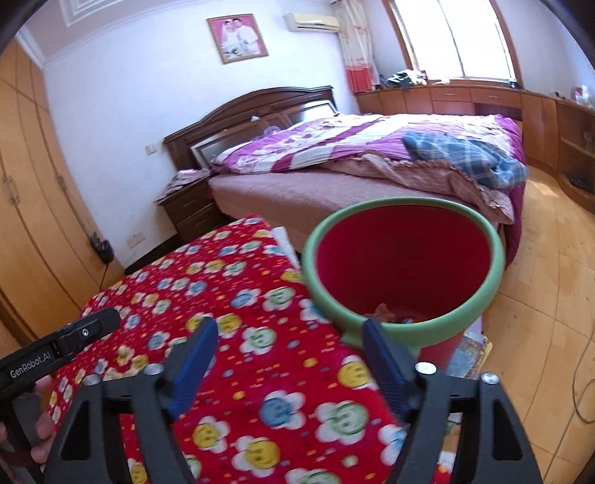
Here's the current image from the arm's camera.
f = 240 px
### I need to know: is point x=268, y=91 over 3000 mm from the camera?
no

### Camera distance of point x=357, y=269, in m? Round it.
about 0.39 m

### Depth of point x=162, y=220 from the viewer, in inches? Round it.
about 76 in

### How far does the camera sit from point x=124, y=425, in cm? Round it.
about 16 cm

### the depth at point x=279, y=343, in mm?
about 220 mm

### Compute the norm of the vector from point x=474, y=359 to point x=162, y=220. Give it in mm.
about 2291 mm

